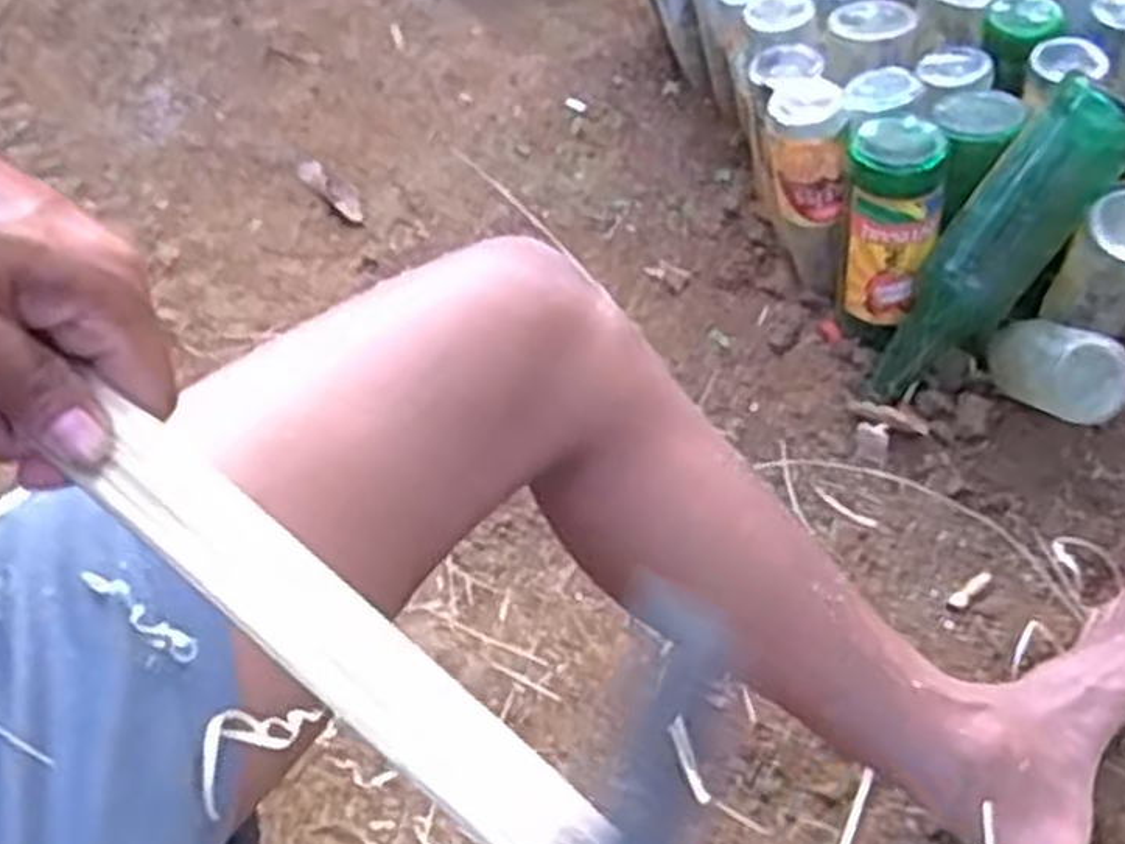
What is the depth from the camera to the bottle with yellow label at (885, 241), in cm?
88.1
